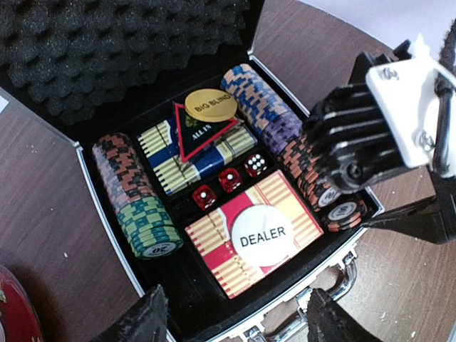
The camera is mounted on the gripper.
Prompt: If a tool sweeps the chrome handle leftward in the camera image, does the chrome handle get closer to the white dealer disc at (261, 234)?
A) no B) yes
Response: B) yes

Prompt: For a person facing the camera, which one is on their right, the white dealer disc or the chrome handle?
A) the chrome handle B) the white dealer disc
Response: B) the white dealer disc

